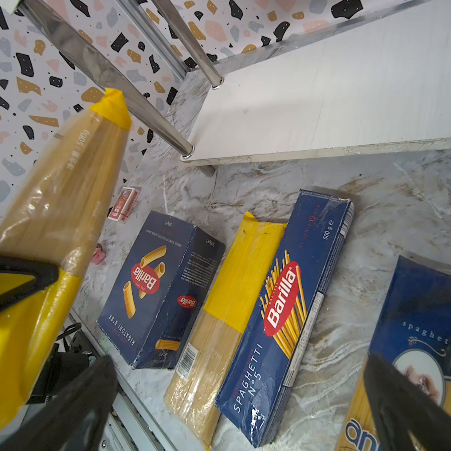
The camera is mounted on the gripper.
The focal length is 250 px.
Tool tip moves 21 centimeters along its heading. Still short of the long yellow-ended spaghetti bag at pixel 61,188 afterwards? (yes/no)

No.

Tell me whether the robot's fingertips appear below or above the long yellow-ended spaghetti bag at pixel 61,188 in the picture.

Below.

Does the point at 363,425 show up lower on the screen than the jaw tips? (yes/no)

Yes.

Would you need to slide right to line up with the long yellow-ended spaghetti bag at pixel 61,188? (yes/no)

No.

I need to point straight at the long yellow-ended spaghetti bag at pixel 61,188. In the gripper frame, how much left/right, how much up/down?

Left: 14.6 centimeters; up: 2.1 centimeters.

